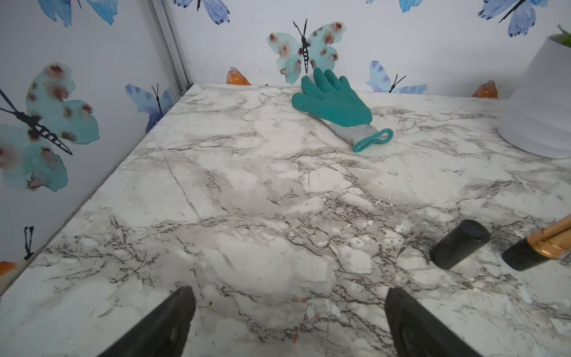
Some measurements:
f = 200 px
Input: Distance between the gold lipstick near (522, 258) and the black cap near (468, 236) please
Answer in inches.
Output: approximately 2.7 inches
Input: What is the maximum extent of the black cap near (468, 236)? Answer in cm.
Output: approximately 4.7 centimetres
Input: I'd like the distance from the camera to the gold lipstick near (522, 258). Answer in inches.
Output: approximately 6.5 inches
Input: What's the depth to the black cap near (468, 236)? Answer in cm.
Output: approximately 14.5 centimetres
